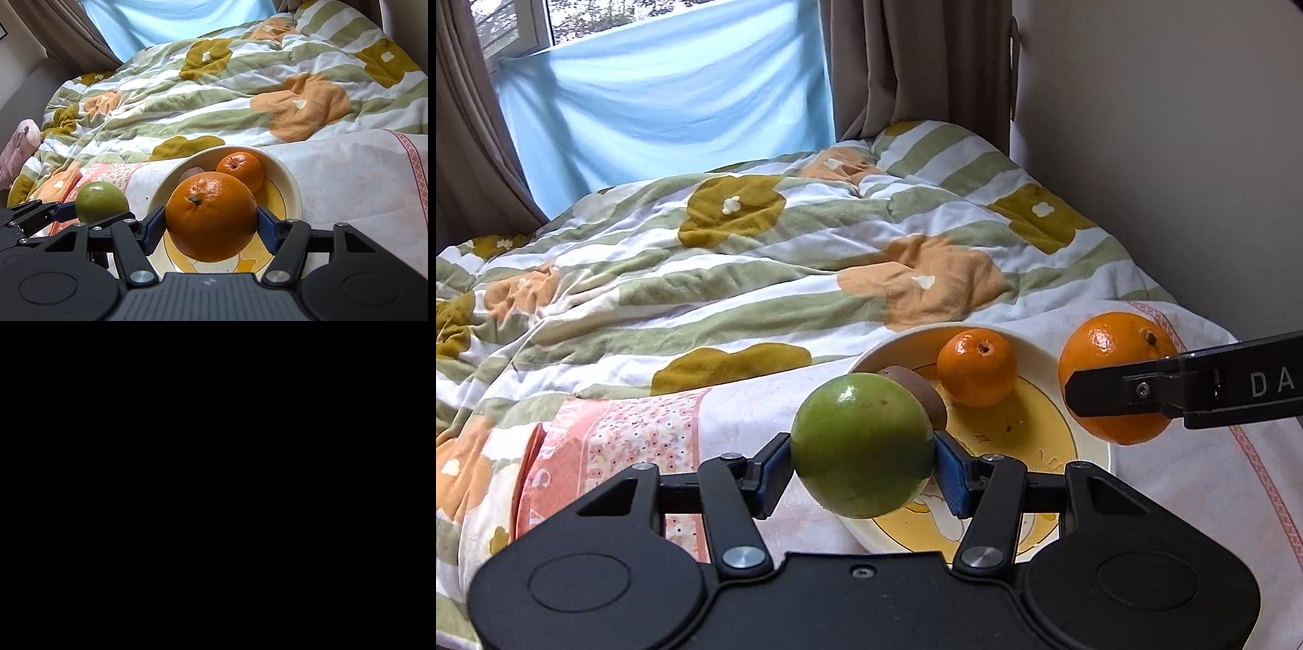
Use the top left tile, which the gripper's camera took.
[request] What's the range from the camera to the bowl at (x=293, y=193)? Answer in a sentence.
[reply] In this image, the depth of the bowl at (x=293, y=193) is roughly 23.8cm.
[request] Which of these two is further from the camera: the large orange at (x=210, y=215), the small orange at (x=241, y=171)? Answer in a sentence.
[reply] Comparing how far the large orange at (x=210, y=215) and the small orange at (x=241, y=171) are from the camera, the farther is the small orange.
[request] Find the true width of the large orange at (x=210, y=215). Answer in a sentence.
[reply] The physical width of the large orange at (x=210, y=215) comes out to 5.1cm.
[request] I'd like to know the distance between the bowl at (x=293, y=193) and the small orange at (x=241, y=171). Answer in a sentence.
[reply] The distance from the bowl at (x=293, y=193) to the small orange at (x=241, y=171) is 6.6cm.
